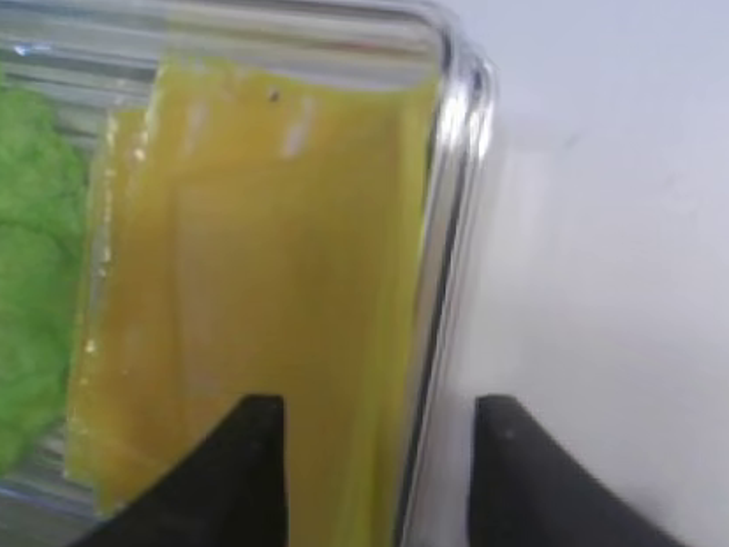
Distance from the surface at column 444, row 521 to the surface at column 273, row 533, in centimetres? The distance is about 10.0 centimetres.
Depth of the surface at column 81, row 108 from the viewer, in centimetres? 20.4 centimetres.
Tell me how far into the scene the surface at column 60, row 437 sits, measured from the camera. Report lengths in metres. Looks like 0.205 metres.
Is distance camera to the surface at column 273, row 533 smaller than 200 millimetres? yes
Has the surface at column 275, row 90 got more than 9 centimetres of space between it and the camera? yes
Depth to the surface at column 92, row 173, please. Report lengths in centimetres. Close to 19.7 centimetres.
